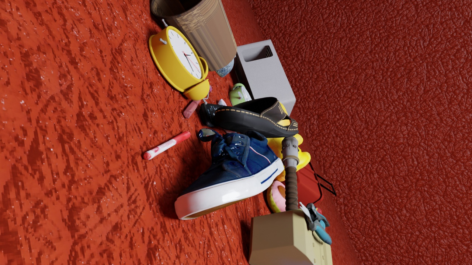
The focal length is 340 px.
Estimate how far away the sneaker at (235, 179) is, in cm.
51.3
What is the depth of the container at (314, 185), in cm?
98.0
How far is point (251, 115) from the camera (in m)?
0.671
